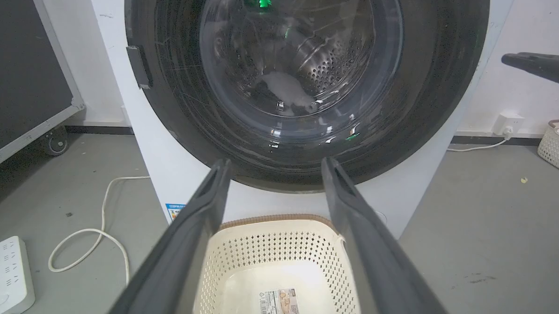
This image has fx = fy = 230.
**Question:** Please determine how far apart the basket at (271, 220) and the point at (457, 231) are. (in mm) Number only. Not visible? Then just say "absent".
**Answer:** 573

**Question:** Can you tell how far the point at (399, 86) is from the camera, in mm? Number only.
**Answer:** 342

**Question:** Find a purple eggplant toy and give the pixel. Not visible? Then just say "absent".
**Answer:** absent

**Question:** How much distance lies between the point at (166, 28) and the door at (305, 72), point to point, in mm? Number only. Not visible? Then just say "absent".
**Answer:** 228

